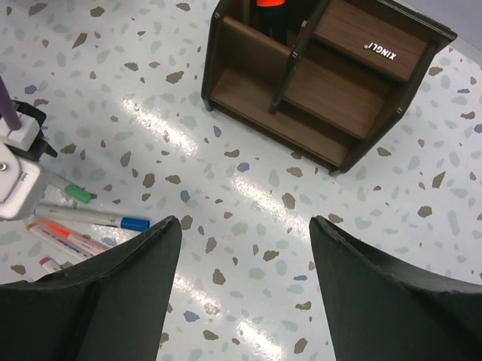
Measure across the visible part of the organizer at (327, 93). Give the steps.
Real size ≈ 18.4 cm
Edge pixels: (213, 12), (406, 108)
Size in the image = √((406 − 213)² + (108 − 12)²) = 216 px
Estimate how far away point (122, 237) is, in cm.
36.4
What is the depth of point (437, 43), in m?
0.251
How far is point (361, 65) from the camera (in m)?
0.295
